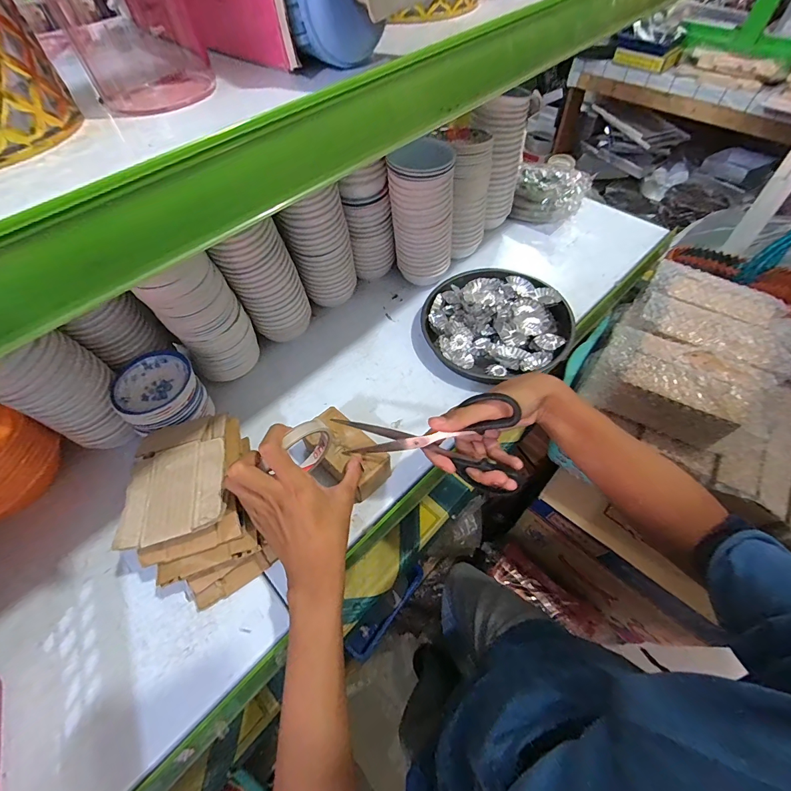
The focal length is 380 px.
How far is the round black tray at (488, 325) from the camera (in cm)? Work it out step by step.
Endpoints: (420, 325), (575, 325)
Real span ≈ 23.4 cm
Apparent span = 575 - 420 = 155 px
Depth = focal length * real span / apparent span = 380 * 23.4 / 155 = 57.4 cm
